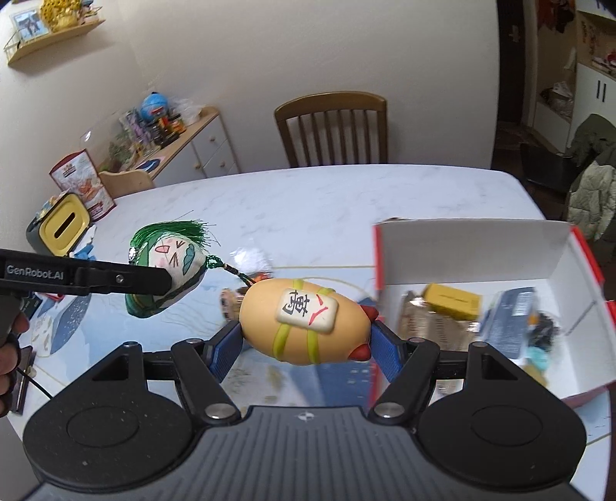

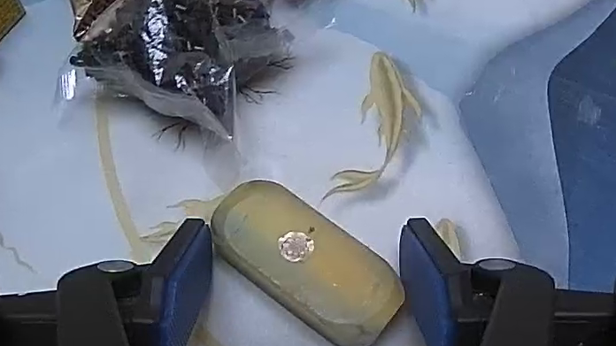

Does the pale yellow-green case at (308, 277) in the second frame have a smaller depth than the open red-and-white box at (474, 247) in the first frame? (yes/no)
Yes.

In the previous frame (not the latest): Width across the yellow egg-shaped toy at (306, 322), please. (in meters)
0.041

